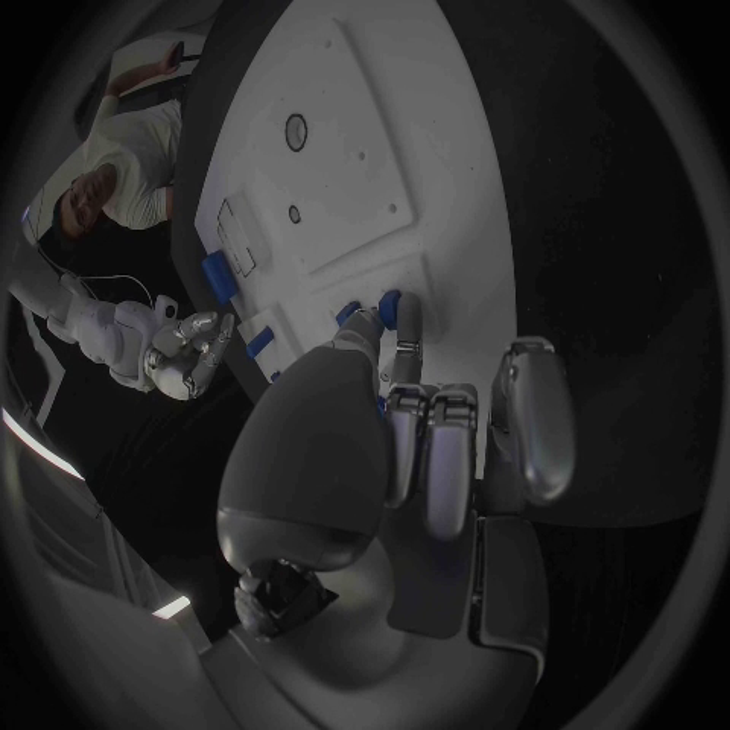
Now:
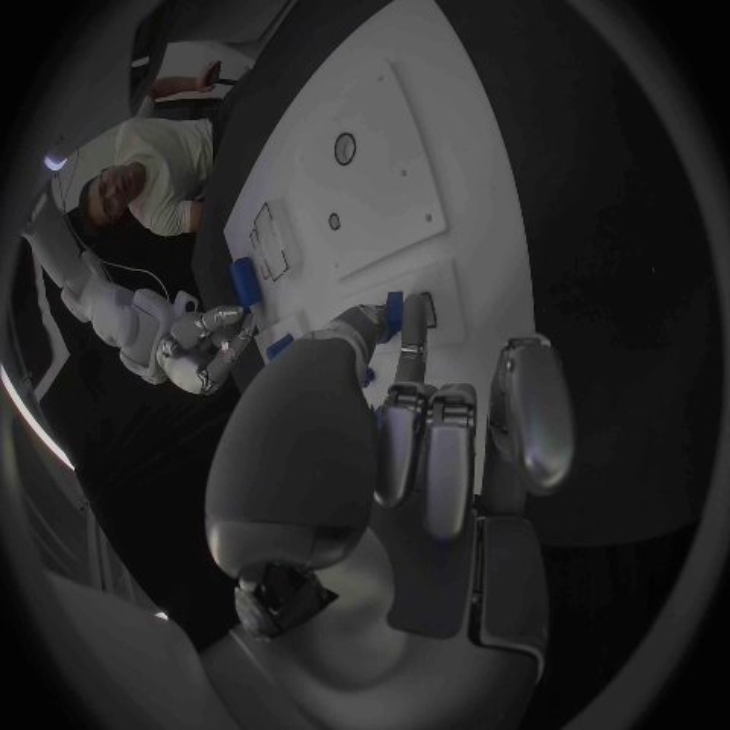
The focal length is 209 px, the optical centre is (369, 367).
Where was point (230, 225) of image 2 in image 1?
[199, 218]
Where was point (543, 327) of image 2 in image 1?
[530, 328]
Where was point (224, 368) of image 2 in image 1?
[207, 373]
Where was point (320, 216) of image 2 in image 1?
[280, 209]
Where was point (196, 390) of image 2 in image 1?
[185, 396]
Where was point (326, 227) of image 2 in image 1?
[287, 220]
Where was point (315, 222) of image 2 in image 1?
[276, 215]
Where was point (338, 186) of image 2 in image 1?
[294, 176]
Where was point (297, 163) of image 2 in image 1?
[251, 153]
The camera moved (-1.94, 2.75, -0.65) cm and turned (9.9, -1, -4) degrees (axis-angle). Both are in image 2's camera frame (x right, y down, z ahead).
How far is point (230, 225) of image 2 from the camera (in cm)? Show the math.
In image 1: (199, 218)
Lens distortion: too large to triangulate
Estimated depth ≈ 27.5 cm
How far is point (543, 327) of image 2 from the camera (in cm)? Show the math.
In image 1: (530, 328)
Lens distortion: too large to triangulate
Estimated depth ≈ 11.7 cm
